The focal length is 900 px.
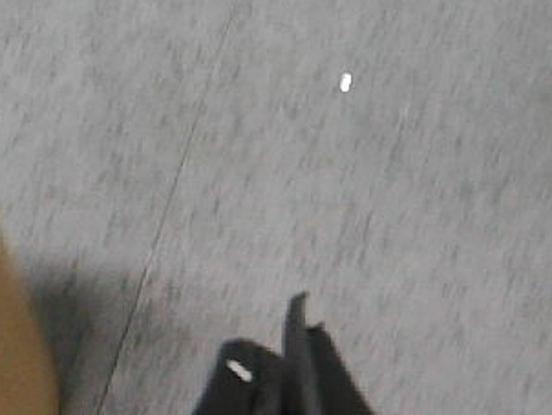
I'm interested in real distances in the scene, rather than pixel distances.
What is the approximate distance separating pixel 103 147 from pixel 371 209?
122 mm

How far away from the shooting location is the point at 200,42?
443mm

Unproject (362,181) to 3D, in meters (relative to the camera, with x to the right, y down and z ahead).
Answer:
(0.038, -0.011, 0.392)

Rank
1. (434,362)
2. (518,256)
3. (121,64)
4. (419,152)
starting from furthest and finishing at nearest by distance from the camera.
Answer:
(121,64), (419,152), (518,256), (434,362)

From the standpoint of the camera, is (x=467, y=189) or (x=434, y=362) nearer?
(x=434, y=362)

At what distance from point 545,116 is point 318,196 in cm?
11.7

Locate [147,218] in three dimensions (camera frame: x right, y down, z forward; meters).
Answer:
(-0.054, 0.005, 0.376)

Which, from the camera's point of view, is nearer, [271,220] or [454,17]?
[271,220]

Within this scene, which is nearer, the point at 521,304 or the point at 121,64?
the point at 521,304

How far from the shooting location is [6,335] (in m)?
0.250

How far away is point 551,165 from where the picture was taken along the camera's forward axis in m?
0.400

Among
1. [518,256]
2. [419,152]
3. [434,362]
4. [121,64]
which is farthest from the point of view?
[121,64]

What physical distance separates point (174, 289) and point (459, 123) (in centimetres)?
15.5

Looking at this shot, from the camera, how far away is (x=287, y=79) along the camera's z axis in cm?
42.8

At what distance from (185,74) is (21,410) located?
0.651ft

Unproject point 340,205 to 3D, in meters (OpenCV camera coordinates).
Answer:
(0.028, -0.001, 0.384)

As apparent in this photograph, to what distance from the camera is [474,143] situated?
16.01 inches

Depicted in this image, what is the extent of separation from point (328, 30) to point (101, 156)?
0.135 meters

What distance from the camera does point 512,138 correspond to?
0.409 m

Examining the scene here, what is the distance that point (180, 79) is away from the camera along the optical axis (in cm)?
42.7

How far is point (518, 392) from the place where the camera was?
1.100ft

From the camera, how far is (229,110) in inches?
16.35
